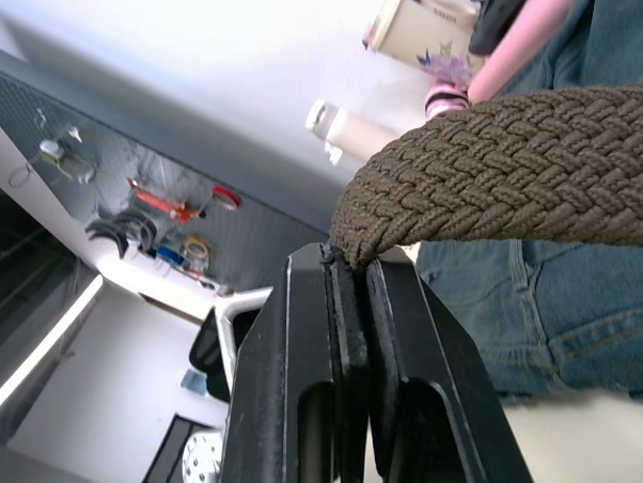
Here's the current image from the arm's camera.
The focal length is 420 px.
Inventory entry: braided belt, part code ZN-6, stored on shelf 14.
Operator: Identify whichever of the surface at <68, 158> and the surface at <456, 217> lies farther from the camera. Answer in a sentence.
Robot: Depth comparison of the surface at <68, 158> and the surface at <456, 217>: the farther is the surface at <68, 158>.
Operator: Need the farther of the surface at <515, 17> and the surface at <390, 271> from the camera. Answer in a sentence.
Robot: Comparing how far the surface at <515, 17> and the surface at <390, 271> are from the camera, the farther is the surface at <515, 17>.
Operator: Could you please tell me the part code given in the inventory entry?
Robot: ZN-6
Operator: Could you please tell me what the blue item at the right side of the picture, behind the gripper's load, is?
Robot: Blue denim clothing, such as jeans
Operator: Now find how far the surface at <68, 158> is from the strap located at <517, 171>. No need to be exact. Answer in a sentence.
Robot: The distance of the strap located at <517, 171> from the surface at <68, 158> is about 1490 mm.
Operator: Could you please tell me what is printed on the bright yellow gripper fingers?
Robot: The gripper fingers are black, not yellow.
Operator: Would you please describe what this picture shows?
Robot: A black gripper holds a brown braided strap in front of blue denim, with a tilted view of a white surface, some bottles and a grey pegboard hung with tools and other items.
